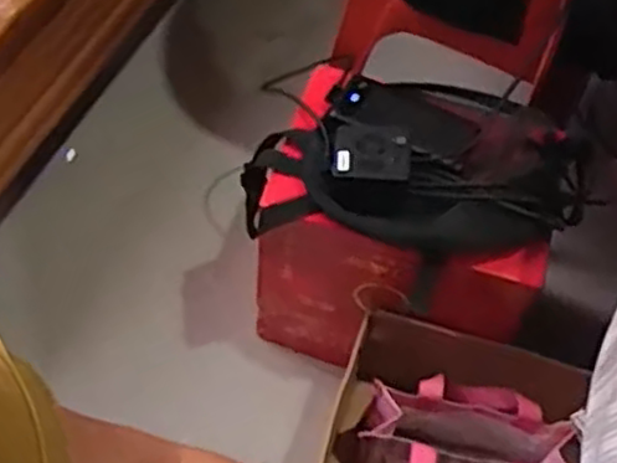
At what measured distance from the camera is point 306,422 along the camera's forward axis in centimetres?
100.8

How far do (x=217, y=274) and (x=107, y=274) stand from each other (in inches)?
6.88

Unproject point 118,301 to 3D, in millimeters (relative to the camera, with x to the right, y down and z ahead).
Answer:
(-261, 96, 1128)

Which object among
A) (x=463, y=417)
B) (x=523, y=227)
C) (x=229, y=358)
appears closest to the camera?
(x=523, y=227)

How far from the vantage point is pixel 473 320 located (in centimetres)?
85.5

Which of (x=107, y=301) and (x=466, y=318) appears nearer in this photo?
(x=466, y=318)

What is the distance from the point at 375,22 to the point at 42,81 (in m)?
0.400

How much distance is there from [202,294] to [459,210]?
42.1 cm

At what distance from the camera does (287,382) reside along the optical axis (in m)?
1.016

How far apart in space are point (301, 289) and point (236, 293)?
17.7 cm

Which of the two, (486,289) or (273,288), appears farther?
(273,288)

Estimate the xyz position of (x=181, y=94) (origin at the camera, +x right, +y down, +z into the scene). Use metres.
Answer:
(-0.207, -0.224, 1.337)

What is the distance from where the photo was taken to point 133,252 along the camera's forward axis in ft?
3.759

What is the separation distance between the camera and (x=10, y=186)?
3.196ft

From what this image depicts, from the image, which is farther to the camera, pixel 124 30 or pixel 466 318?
pixel 124 30

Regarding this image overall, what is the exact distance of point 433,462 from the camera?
79.6cm

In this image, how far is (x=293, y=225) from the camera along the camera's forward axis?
825 millimetres

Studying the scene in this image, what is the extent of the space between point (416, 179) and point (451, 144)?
7.5 cm

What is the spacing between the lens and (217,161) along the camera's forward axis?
45.12 inches

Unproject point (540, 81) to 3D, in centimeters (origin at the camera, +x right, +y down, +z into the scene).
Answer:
(25.6, -16.5, 89.1)

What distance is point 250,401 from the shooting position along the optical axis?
102.4cm

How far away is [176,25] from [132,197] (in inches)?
11.66

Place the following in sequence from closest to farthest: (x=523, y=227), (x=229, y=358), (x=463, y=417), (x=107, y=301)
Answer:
1. (x=523, y=227)
2. (x=463, y=417)
3. (x=229, y=358)
4. (x=107, y=301)
